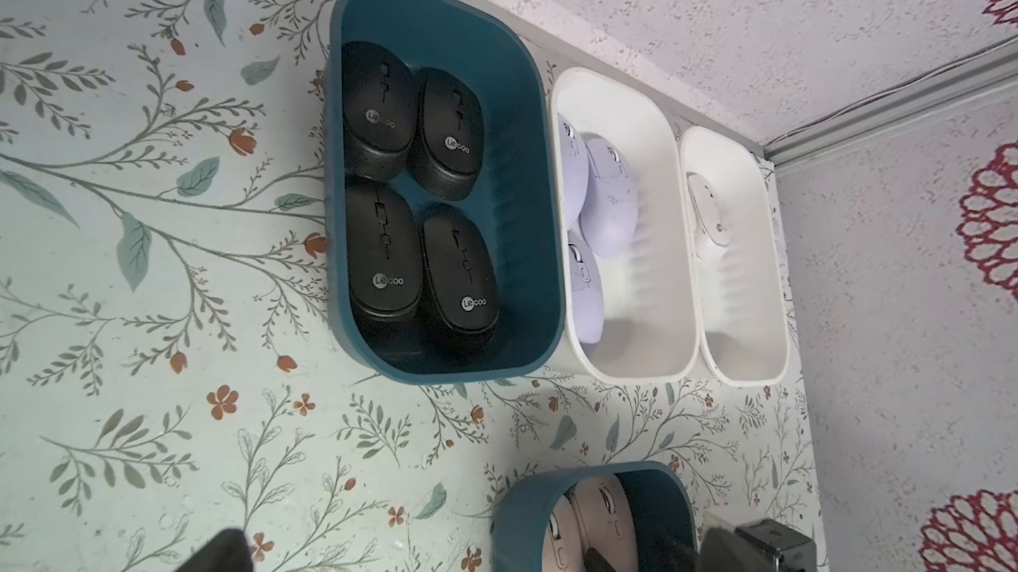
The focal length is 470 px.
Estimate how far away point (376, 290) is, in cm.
30.0
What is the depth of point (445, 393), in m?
0.345
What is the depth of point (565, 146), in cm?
40.8
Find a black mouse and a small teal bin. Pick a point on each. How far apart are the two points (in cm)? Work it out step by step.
Black mouse: pixel (380, 88), depth ~ 33.1 cm
Small teal bin: pixel (436, 32), depth ~ 34.8 cm
Gap across the image ~ 5.9 cm
Depth gap = 34.8 - 33.1 = 1.7 cm
Straight-line distance = sqrt(gap across the image**2 + depth gap**2) = sqrt(5.9**2 + 1.7**2) = 6.1 cm
